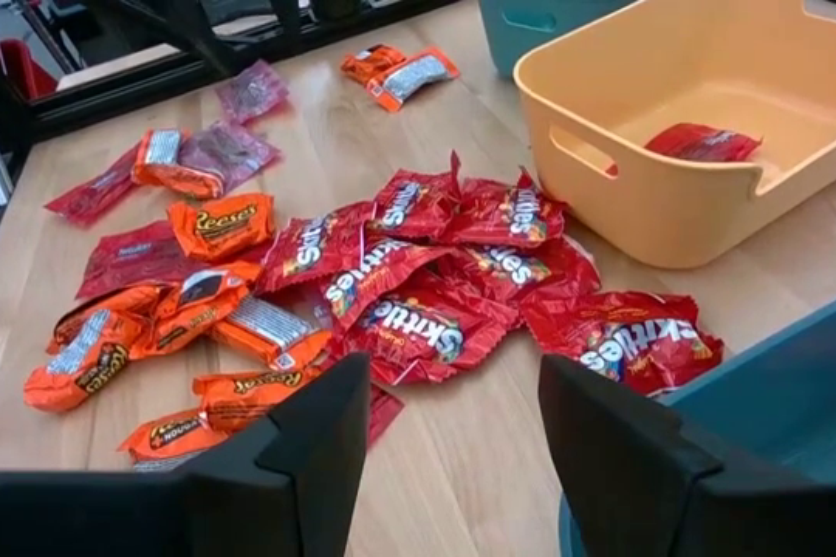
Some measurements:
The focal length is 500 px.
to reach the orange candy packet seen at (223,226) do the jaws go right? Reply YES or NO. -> NO
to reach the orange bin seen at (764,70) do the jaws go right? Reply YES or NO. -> YES
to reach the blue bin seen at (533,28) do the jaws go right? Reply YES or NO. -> YES
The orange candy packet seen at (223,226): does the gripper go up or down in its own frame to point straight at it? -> Down
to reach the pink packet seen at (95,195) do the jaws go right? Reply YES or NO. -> NO
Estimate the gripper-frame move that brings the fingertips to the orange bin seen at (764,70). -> 0.23 meters to the right / 0.07 meters up / 0.27 meters forward
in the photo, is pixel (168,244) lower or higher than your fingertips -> Higher
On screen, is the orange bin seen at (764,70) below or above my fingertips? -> Above
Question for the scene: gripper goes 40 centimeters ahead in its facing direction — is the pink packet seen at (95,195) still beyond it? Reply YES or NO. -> NO
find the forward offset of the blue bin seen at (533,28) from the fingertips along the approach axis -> About 0.31 meters
